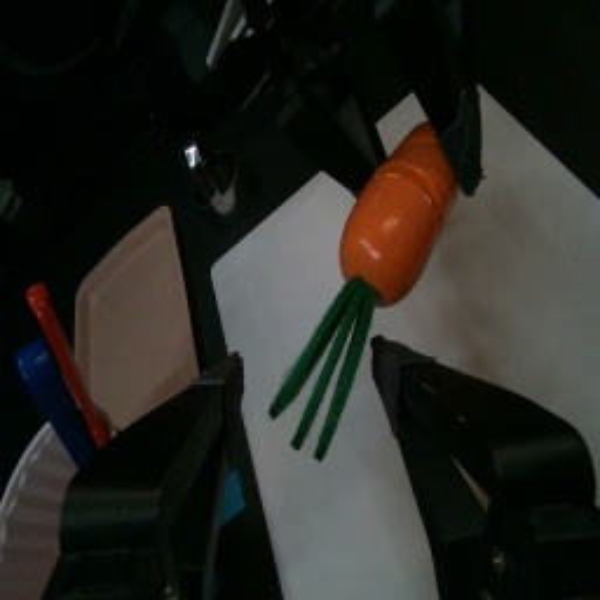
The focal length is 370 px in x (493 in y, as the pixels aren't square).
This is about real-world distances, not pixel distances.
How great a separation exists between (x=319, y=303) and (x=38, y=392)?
0.629ft

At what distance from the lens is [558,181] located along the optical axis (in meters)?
0.25

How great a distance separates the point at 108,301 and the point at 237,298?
0.587ft

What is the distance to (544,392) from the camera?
20.9cm

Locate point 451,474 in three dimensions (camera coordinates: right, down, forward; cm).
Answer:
(4.8, 3.9, 11.1)

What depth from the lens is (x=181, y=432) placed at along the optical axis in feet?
0.29

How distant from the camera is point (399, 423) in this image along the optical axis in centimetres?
12.4

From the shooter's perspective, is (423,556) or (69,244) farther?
(69,244)

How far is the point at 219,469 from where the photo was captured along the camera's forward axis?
4.55 inches

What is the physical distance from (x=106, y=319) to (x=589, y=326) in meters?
0.43

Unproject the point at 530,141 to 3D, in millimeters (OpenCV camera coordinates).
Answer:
(176, -90, 268)

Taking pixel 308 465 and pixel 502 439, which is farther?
pixel 308 465

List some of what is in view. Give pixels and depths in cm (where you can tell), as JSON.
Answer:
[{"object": "green leaves", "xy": [326, 376]}, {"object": "red utensil", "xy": [52, 329], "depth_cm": 16.0}, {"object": "carrot", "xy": [397, 212]}, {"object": "white plate", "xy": [132, 305], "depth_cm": 39.3}]

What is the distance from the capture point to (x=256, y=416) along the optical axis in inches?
11.16

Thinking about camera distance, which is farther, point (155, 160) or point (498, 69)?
point (155, 160)

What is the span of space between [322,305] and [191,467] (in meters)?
0.21

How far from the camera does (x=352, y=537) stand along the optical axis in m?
0.23

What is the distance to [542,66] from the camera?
28.7cm
